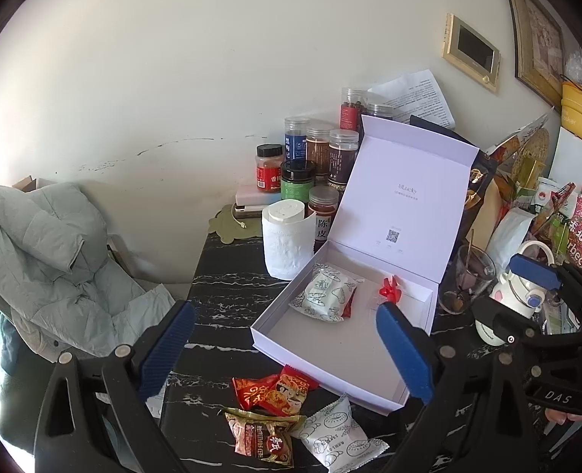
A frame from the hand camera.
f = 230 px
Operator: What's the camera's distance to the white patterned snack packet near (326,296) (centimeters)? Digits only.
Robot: 33.9
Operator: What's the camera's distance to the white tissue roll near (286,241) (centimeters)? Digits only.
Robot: 37.0
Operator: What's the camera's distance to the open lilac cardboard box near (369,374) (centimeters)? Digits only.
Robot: 27.8
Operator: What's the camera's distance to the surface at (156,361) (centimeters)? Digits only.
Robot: 6.7
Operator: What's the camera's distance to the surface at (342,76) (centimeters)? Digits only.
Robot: 43.6
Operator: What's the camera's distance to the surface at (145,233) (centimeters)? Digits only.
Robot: 67.4
